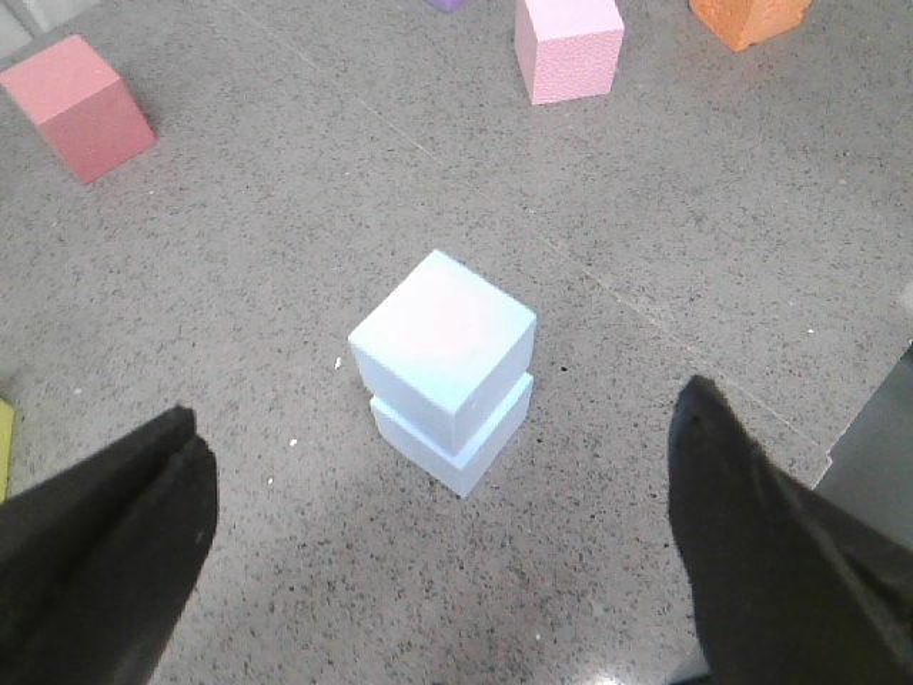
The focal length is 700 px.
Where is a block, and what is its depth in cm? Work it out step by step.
Location: (74, 99)
Edges: (42, 136), (117, 76)
Size in pixels = sqrt((117 - 42)^2 + (136 - 76)^2) = 96 px
True size ≈ 5.9 cm
Distance from the camera = focal length * true size / size in pixels = 700 * 5.9 / 96 = 43.0 cm
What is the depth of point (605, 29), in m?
0.47
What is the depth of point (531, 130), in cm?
50.5
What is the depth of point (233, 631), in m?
0.35
